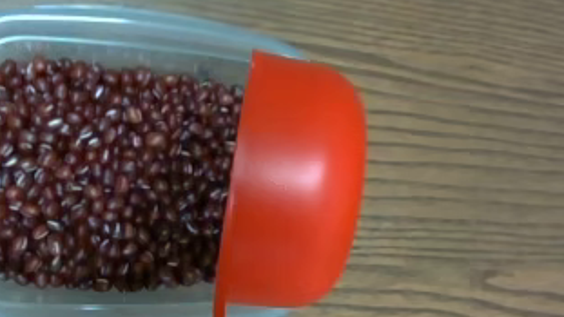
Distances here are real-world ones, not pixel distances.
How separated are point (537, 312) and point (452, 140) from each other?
0.400 ft

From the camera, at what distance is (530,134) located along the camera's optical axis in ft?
1.228

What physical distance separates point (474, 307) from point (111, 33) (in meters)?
0.260

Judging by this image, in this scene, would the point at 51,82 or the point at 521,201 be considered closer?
the point at 51,82

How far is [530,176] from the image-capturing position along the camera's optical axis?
0.372m

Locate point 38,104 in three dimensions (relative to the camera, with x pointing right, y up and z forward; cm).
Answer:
(-9.5, 2.1, 22.4)

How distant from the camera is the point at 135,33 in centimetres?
21.7

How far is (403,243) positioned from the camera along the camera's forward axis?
1.104 ft

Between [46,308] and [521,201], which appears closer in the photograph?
[46,308]

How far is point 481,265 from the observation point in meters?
0.356

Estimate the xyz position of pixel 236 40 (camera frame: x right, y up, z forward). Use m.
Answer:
(-0.018, 0.045, 0.230)

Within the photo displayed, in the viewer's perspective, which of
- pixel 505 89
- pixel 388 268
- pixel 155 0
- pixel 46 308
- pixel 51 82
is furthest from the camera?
pixel 505 89

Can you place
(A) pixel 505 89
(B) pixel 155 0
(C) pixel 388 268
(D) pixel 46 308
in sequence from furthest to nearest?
1. (A) pixel 505 89
2. (C) pixel 388 268
3. (B) pixel 155 0
4. (D) pixel 46 308

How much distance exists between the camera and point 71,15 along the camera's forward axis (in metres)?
0.206

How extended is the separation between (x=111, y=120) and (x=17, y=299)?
0.079m

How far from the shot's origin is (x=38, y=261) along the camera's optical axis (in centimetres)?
21.8

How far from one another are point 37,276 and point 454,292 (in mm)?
236

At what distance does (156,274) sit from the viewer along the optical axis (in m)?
0.237

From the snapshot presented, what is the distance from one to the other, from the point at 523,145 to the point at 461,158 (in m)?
0.046

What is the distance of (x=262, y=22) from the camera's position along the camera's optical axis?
312 mm

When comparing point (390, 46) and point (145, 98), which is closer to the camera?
point (145, 98)

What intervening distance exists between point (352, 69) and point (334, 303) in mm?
128

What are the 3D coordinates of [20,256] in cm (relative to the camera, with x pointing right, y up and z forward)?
(-10.0, -3.8, 21.6)
